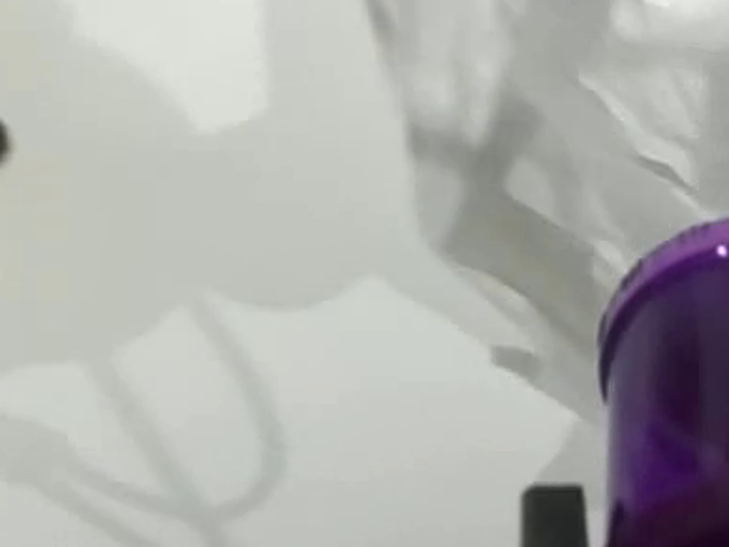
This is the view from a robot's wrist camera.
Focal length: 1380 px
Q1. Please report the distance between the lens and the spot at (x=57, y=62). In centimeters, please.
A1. about 33.7 cm

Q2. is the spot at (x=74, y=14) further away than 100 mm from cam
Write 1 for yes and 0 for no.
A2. 1

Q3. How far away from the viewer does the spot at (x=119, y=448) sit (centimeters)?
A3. about 40.1 cm

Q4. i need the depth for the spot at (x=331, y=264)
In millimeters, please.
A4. about 358 mm

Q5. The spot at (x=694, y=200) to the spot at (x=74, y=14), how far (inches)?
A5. about 5.8 in

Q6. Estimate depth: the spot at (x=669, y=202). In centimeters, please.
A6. about 30.8 cm

